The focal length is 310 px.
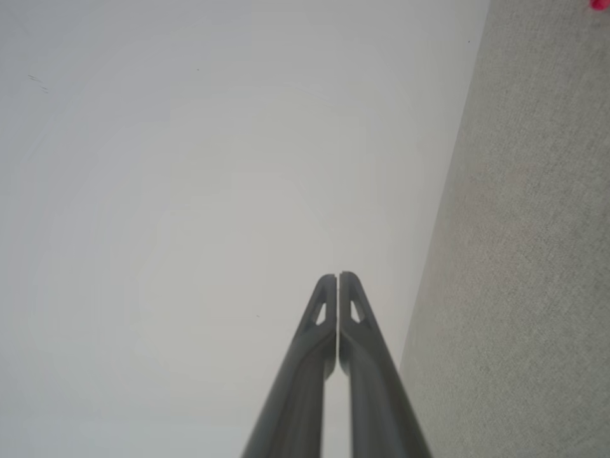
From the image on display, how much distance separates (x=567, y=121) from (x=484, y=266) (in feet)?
0.444

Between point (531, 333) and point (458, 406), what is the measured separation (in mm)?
158

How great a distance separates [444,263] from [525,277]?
0.163 meters

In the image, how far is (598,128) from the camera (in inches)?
5.77

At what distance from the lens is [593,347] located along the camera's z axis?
0.480ft

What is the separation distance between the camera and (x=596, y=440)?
0.468 feet

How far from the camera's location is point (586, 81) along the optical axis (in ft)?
0.509

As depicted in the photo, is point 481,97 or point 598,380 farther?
point 481,97

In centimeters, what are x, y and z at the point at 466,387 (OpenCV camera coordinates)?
(15.6, 15.3, 28.9)

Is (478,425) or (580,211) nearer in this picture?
(580,211)

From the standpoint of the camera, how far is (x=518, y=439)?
206 mm

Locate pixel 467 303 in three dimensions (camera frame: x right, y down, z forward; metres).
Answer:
(0.159, 0.073, 0.296)

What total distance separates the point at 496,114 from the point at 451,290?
18.8 centimetres

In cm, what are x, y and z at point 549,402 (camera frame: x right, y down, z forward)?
(15.0, 10.7, 17.7)

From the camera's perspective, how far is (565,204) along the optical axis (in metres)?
0.168

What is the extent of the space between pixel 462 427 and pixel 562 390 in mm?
168

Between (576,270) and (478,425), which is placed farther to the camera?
(478,425)

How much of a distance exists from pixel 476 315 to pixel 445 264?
0.098 m

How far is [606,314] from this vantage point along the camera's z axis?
0.459 ft

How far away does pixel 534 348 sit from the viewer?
0.193m

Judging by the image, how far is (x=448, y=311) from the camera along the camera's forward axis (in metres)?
0.341
